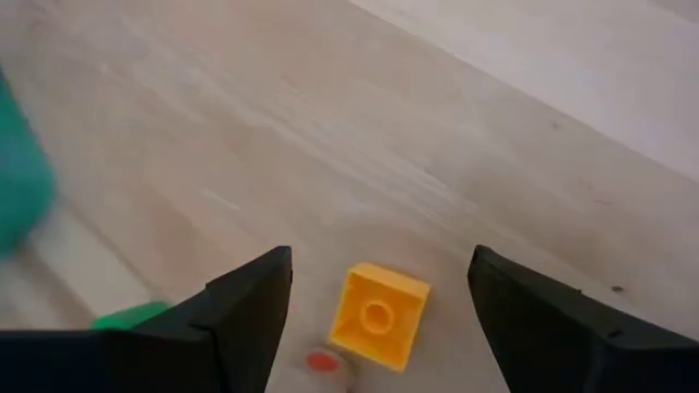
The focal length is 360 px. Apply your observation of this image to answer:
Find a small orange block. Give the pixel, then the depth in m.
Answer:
[380, 314], 0.143 m

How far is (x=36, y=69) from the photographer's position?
0.246 metres

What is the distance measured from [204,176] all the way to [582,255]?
18.4cm

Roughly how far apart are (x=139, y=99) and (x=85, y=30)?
70 mm

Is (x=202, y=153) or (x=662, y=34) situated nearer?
(x=662, y=34)

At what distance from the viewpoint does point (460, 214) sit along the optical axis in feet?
0.493

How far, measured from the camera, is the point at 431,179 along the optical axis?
15.4cm

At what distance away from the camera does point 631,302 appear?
0.425 ft

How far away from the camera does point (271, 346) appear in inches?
3.38

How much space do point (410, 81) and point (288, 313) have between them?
126 millimetres

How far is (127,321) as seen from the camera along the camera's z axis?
0.196 m

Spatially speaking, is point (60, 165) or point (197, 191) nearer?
point (197, 191)

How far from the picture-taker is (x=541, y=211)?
140mm

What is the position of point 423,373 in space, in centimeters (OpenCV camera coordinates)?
(3.3, 7.8, 15.6)

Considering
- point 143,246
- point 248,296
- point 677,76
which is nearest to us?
point 248,296

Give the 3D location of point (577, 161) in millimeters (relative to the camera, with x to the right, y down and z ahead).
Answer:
(88, -14, 136)

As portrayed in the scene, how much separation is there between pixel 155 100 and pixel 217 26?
0.058 m

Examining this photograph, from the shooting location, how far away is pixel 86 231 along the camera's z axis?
0.228 meters
